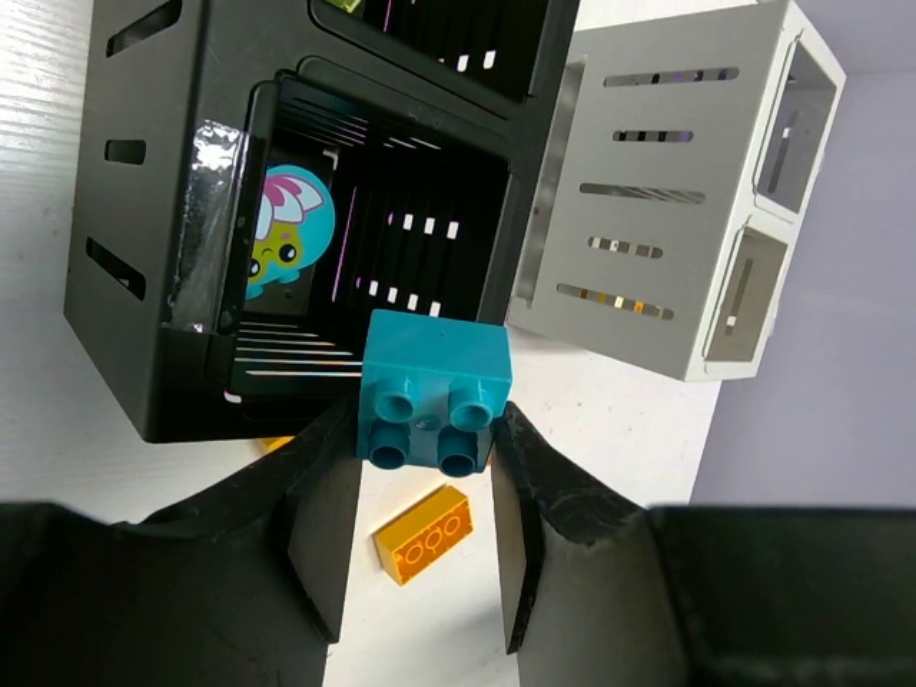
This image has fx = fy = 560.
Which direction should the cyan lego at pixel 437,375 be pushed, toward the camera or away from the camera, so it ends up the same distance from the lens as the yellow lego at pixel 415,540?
Away from the camera
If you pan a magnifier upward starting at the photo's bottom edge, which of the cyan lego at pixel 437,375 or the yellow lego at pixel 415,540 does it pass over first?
The yellow lego
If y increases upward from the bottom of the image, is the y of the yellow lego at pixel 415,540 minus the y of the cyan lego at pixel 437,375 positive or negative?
Negative
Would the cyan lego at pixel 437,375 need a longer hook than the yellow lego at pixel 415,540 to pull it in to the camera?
No
